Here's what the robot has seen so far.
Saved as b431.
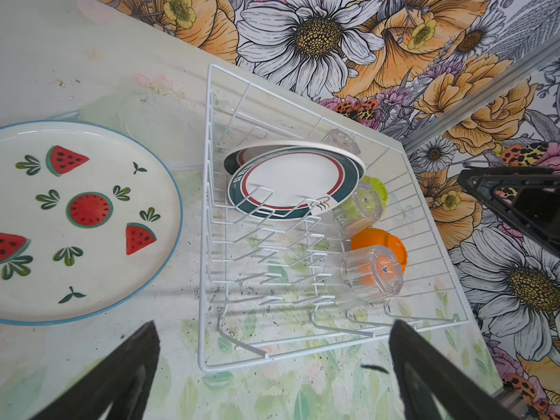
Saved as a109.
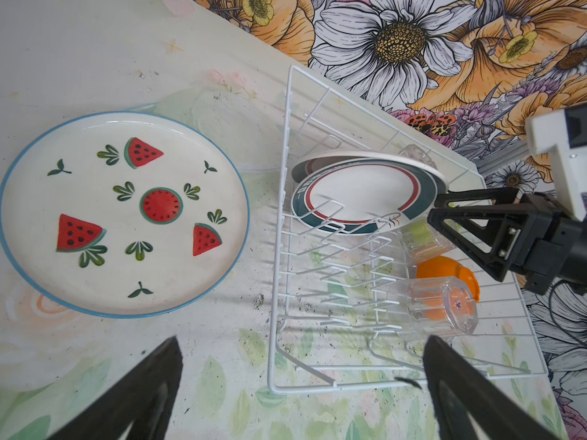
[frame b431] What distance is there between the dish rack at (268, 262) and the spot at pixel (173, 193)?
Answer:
0.170 meters
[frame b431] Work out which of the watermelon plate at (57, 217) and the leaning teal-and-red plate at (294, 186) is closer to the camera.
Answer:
The watermelon plate
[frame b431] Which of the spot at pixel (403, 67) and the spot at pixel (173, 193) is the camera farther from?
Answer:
The spot at pixel (403, 67)
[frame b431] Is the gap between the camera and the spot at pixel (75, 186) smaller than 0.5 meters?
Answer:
Yes
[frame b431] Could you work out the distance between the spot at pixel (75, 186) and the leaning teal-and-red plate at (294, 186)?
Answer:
0.256 meters
